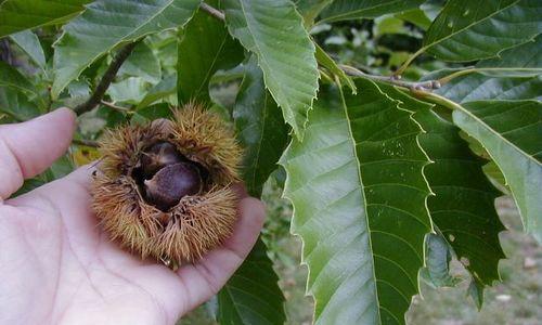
Compute the depth of the thin twig @ [392, 79] in camera coordinates. I need it in inches.
19.0 inches.
In this picture, how far from the camera is the spiky husk @ [190, 210], in inches?
18.6 inches.
Looking at this photo, what's the depth of pixel [150, 220], in inches?
18.6 inches.
What distance separates pixel [8, 168] from the camera, in inches?
19.1 inches.
Is pixel [339, 8] located more distant from the camera compared to pixel [372, 107]? True or false?
True.
